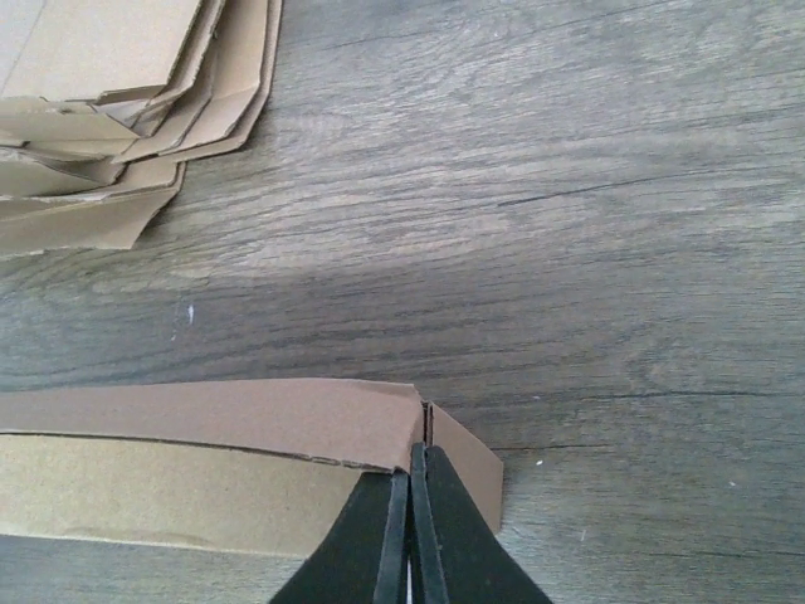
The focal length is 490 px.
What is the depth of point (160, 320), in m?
0.298
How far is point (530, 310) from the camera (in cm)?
23.5
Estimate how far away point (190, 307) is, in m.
0.294
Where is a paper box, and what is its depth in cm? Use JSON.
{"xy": [224, 466], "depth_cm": 10.4}
